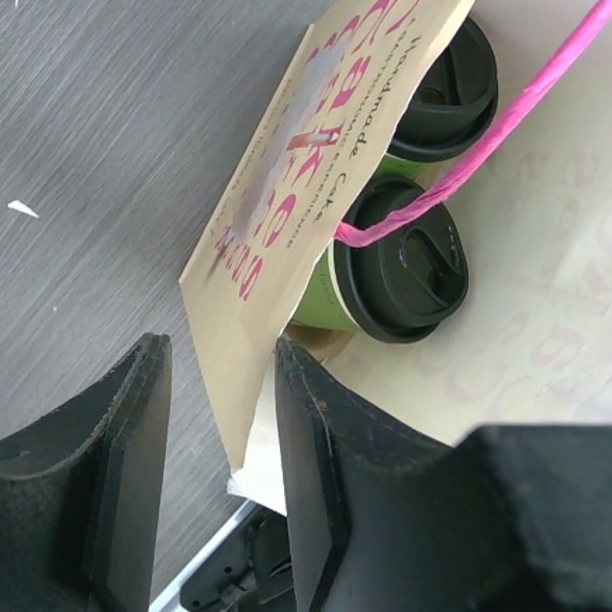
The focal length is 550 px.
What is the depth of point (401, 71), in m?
0.158
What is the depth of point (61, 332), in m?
0.411
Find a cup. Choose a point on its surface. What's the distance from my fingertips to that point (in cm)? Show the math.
Where the fingertips would meet: at (220, 345), depth ≈ 14.9 cm
Cup: at (452, 106), depth ≈ 25.3 cm
Ahead = object depth - fingertip depth = 25.3 - 14.9 = 10.4 cm
Right of the fingertips ≈ 10.4 cm
Down from the fingertips ≈ -9.7 cm
Straight-line distance = sqrt(ahead^2 + right^2 + down^2) = sqrt(10.4^2 + 10.4^2 + (-9.7)^2) = 17.6 cm
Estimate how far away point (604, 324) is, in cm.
22.4
